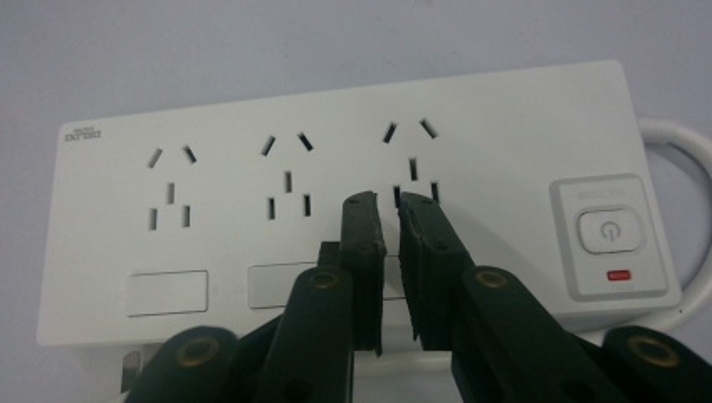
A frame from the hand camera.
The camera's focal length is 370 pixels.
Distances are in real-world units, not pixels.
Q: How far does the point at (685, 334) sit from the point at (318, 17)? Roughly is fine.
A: That's roughly 19 centimeters.
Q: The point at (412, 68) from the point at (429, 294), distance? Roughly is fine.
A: They're about 11 centimeters apart.
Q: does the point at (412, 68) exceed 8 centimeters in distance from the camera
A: Yes
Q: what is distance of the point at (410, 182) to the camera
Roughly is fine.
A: It's about 12 centimeters away.
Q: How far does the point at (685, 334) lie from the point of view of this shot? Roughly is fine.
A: Roughly 13 centimeters from the viewpoint.
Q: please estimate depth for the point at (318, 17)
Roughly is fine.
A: Somewhere near 17 centimeters.
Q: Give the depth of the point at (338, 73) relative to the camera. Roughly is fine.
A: About 16 centimeters.
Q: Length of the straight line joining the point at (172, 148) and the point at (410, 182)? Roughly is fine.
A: approx 9 centimeters
